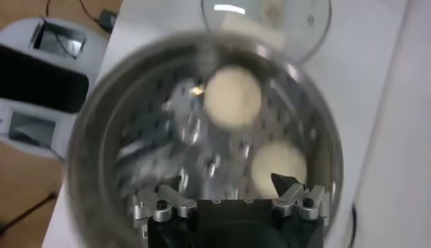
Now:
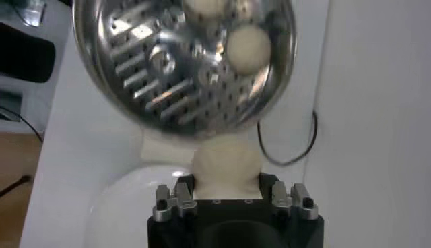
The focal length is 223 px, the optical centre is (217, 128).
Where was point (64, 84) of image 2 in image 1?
hidden
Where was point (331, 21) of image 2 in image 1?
[387, 99]
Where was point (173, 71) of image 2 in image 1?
[184, 192]
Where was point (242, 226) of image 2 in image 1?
on the gripper
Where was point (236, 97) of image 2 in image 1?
hidden
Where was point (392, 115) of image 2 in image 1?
out of view
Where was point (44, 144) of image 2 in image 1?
[50, 223]
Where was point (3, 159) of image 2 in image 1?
[34, 176]
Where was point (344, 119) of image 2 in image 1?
[392, 218]
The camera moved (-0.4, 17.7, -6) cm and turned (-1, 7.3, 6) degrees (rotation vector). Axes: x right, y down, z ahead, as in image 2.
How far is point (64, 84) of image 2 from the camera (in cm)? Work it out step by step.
Match in image 1: hidden, so can't triangulate
Depth by eye ~ 44.9 cm
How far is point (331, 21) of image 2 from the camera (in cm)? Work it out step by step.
Match in image 1: (387, 99)
Lens distortion: small
With the camera's turn undone = (387, 99) rotated by (1, -7.3, -6) degrees = (343, 83)
Disparity in y = 83 - 21 = 62 px
Pixels from centre = 83 - 128 = -45 px
Depth = (focal length * move down - pixels from centre * move ahead) / disparity = (223 * 17.7 - (-45) * (-6)) / 62 = (3947.1 - 270) / 62 = 3677.1 / 62 = 59.3 cm
